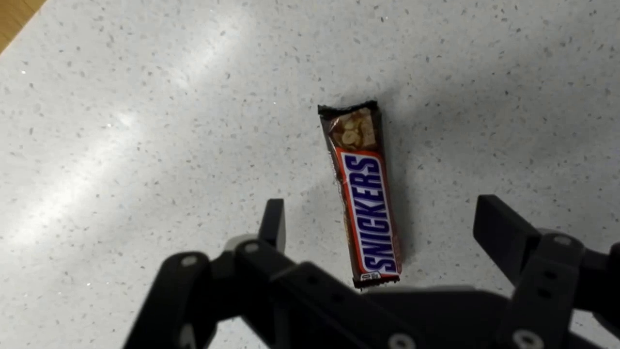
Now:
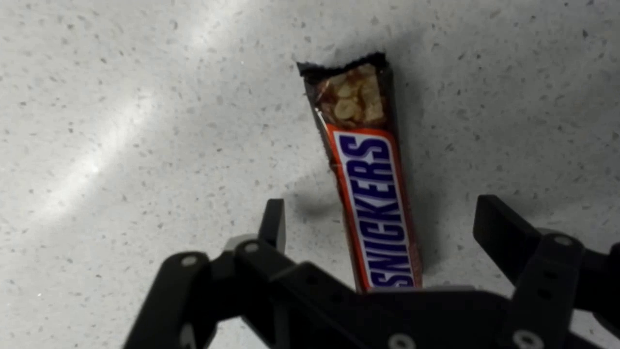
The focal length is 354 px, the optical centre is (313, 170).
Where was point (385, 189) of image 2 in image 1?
[376, 194]
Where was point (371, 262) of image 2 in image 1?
[365, 249]
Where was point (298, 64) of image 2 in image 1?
[318, 106]
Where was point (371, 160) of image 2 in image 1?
[366, 173]
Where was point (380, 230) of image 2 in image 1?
[372, 224]
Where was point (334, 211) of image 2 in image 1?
[336, 213]
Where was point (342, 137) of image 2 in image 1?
[346, 156]
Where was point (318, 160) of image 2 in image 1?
[326, 174]
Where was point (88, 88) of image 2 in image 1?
[157, 117]
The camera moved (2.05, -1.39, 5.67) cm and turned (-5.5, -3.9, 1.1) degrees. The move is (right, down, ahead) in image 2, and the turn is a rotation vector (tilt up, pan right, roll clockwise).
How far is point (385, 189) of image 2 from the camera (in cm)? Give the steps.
In image 1: (376, 194)
Lens distortion: small
Corrected for the turn = (376, 194) rotated by (5.5, 3.9, -1.1) degrees = (401, 159)
Disparity in y = 159 - 189 = -30 px
Pixels from centre = 159 - 170 = -11 px
Depth = (focal length * move down - pixels from centre * move ahead) / disparity = (354 * (-1.39) - (-11) * 5.67) / (-30) = (-492.06 - (-62.37)) / (-30) = -429.69 / (-30) = 14.3 cm
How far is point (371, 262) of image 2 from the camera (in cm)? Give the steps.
In image 1: (365, 249)
Lens distortion: small
Corrected for the turn = (365, 249) rotated by (5.5, 3.9, -1.1) degrees = (390, 213)
Disparity in y = 213 - 262 = -49 px
Pixels from centre = 213 - 170 = 43 px
Depth = (focal length * move down - pixels from centre * move ahead) / disparity = (354 * (-1.39) - 43 * 5.67) / (-49) = (-492.06 - 243.81) / (-49) = -735.87 / (-49) = 15.0 cm
